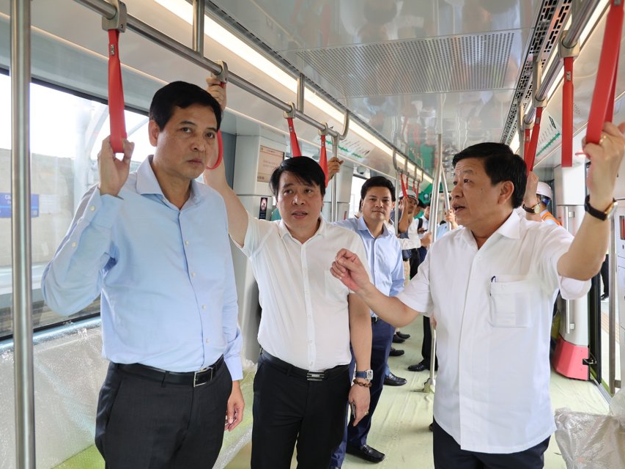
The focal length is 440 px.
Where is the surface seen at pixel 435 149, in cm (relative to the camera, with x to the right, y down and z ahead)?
(183, -126, 660)

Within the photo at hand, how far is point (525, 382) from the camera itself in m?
1.70

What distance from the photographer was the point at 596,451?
2704mm

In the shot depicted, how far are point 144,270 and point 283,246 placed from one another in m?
0.90

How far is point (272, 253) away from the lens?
230cm

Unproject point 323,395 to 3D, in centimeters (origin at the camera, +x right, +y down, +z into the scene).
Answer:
(5, 79, 217)

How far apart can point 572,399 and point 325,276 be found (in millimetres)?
3802

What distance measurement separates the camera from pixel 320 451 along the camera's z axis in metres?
2.21

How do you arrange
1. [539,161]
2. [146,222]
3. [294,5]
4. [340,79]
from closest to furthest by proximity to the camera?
[146,222] < [294,5] < [340,79] < [539,161]

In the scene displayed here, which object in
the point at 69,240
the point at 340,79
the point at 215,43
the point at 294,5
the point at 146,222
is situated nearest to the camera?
the point at 69,240

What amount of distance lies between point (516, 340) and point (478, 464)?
21.6 inches

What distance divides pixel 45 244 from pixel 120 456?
1789 millimetres

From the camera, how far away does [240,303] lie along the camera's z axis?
4536 mm

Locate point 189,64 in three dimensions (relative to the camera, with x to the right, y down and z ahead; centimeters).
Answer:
(-65, -90, 234)

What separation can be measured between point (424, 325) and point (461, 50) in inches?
149

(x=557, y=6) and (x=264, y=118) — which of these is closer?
(x=557, y=6)

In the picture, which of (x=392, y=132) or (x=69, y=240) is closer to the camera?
(x=69, y=240)

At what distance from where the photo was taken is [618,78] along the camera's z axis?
2427 mm

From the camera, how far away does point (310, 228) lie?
2.37m

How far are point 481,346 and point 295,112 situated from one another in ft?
4.94

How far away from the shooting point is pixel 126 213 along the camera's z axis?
152 cm

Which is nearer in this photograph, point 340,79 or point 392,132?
point 340,79

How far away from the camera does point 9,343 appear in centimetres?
240
